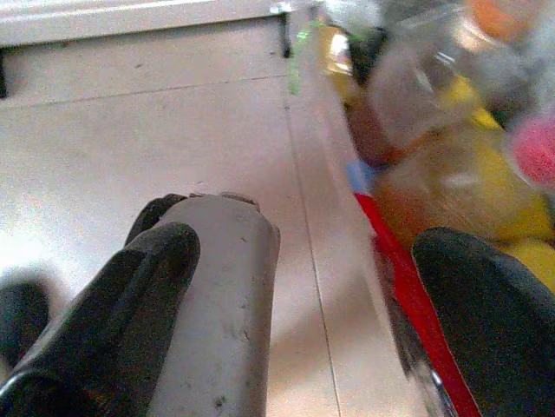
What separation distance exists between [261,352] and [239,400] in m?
0.02

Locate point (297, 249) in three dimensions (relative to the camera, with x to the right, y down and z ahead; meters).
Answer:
(0.031, 0.071, 0.539)

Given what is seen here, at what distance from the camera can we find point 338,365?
1.699 ft

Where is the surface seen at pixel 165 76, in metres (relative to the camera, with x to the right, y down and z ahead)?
(-0.181, -0.203, 0.562)

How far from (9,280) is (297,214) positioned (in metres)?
0.43

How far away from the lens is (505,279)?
6.7cm

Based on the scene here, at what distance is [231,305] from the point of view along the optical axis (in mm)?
117

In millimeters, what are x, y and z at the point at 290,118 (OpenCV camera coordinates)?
(21, -136, 566)

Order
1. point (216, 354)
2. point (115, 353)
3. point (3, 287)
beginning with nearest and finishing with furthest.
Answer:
1. point (115, 353)
2. point (216, 354)
3. point (3, 287)

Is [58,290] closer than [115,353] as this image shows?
No

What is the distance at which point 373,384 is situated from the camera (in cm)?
51.6

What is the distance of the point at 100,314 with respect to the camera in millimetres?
61

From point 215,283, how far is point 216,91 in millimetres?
499

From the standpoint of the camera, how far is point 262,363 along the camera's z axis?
115 millimetres

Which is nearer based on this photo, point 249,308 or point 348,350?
point 249,308

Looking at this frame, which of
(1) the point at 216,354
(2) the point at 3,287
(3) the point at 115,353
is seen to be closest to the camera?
(3) the point at 115,353

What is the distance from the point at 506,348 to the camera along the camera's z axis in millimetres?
67

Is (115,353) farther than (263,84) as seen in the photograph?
No

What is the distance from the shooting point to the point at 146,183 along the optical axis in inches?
21.09

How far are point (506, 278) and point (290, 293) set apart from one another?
1.573 feet

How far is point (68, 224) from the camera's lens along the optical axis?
1.707 feet

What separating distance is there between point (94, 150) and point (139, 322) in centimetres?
55.0

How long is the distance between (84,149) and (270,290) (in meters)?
0.51
